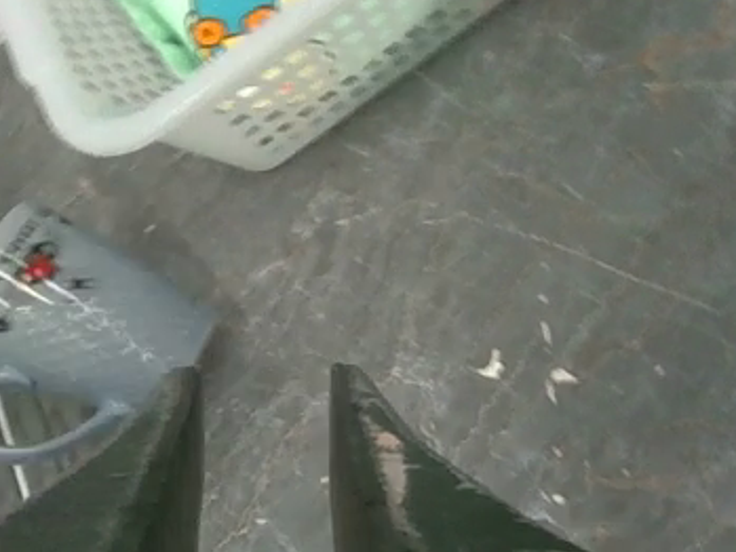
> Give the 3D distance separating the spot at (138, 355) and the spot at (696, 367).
189 mm
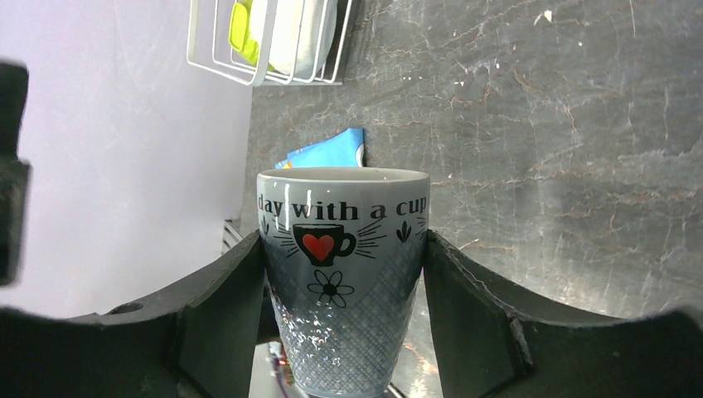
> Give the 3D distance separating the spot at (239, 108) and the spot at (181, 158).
150 mm
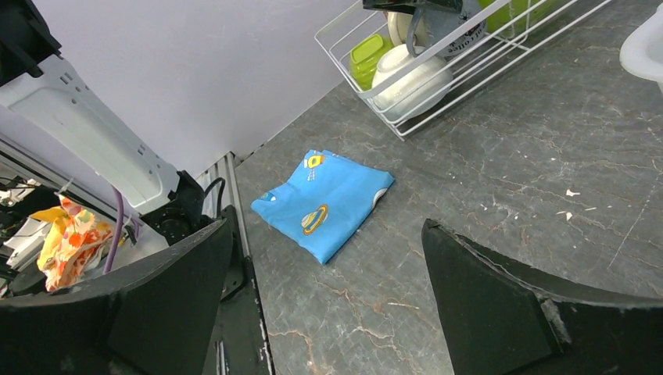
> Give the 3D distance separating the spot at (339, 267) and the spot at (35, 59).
386 mm
